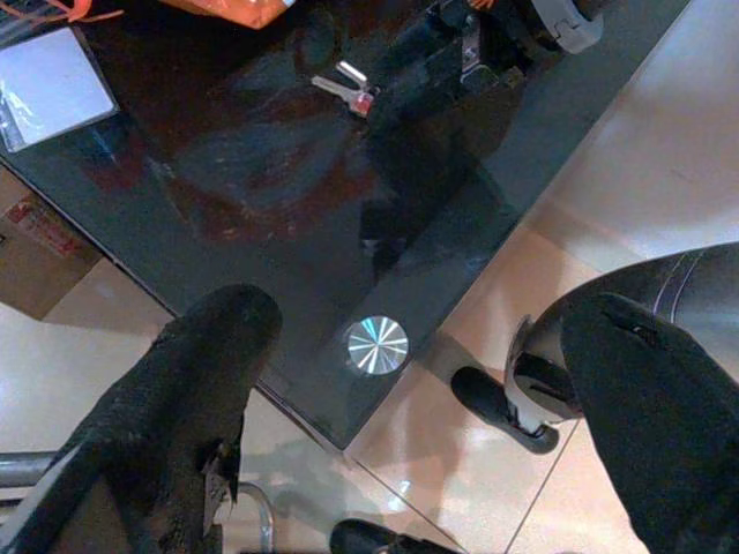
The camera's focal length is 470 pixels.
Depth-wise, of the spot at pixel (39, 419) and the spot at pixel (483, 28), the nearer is the spot at pixel (483, 28).
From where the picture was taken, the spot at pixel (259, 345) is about 8.9cm away.
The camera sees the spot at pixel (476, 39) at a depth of 20.3cm.
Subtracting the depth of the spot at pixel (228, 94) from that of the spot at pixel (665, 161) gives 34.8cm.
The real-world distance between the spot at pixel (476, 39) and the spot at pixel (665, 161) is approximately 54.4cm.
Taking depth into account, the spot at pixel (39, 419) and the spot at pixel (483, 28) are 79.3cm apart.
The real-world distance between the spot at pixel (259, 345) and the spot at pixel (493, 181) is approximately 20.2cm.
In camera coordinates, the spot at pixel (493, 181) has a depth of 25.8cm.
